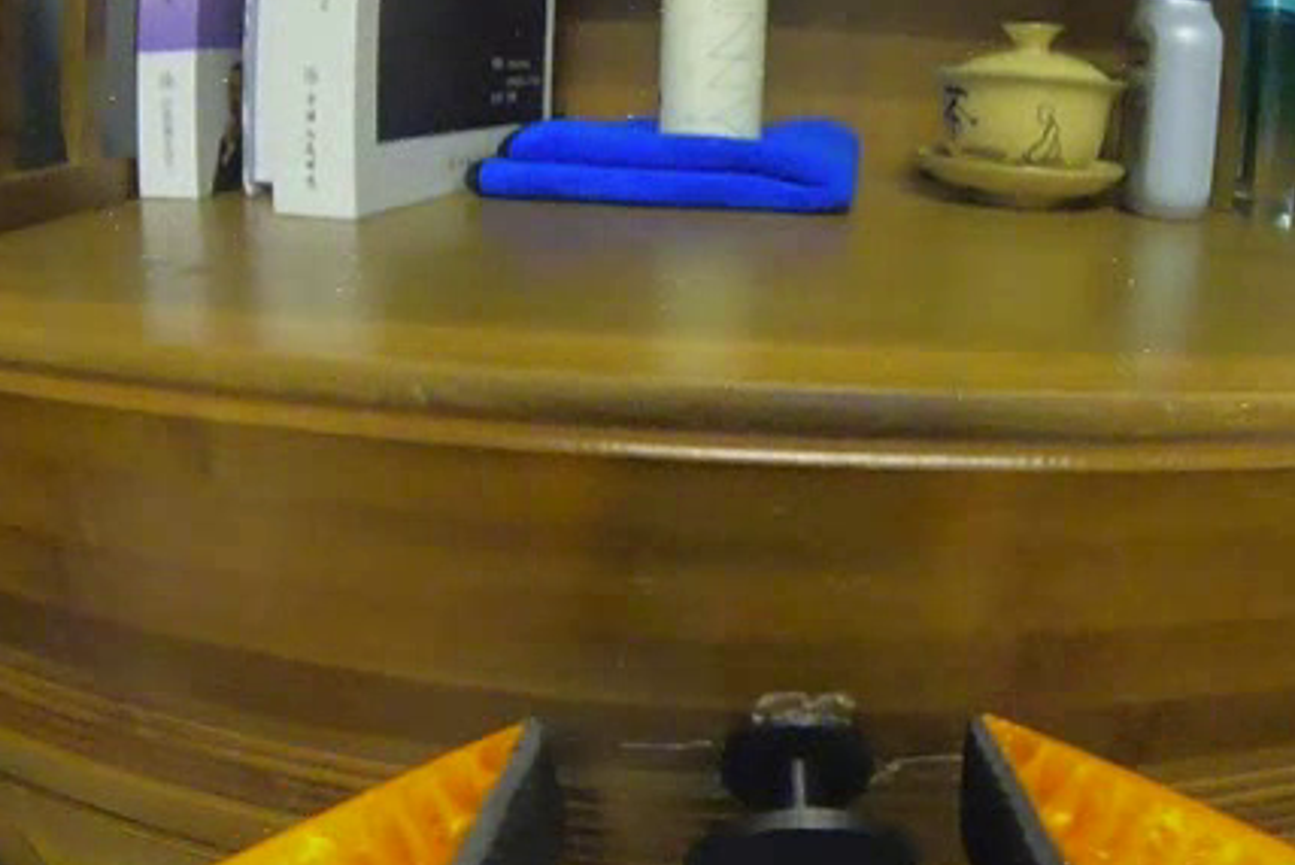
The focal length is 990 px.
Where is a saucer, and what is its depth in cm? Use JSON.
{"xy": [1029, 183], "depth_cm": 36.8}
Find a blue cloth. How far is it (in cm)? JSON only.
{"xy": [583, 162], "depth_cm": 35.4}
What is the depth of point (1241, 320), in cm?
21.0
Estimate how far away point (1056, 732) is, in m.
0.162
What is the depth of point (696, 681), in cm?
16.0
